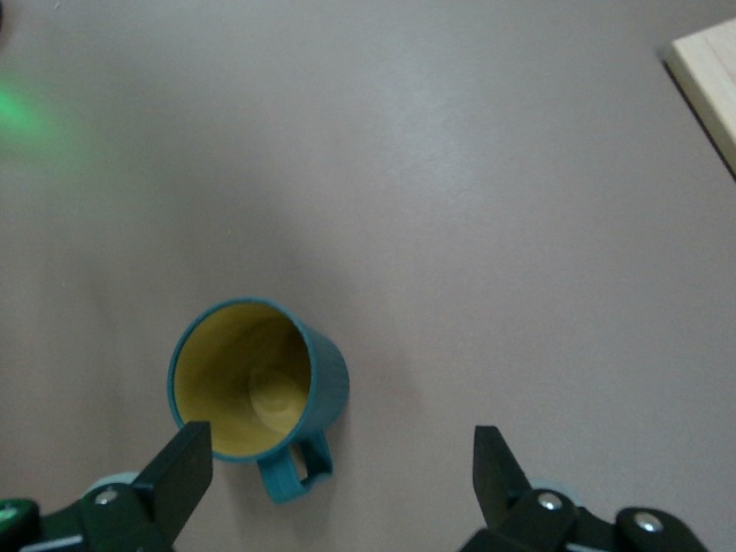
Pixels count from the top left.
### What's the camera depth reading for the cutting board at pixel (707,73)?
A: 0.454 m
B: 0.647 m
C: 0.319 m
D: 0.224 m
C

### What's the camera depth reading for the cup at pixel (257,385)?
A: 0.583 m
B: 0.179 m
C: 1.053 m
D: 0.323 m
D

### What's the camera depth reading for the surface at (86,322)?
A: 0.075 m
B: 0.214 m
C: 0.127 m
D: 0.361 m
D

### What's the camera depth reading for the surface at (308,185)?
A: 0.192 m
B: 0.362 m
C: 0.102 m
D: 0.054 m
B

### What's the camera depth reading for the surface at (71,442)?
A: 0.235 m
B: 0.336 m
B

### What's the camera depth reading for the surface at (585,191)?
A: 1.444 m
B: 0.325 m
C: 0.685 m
B

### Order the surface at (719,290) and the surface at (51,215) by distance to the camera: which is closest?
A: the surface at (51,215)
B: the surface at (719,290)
B

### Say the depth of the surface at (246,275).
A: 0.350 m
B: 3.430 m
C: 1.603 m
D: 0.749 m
A

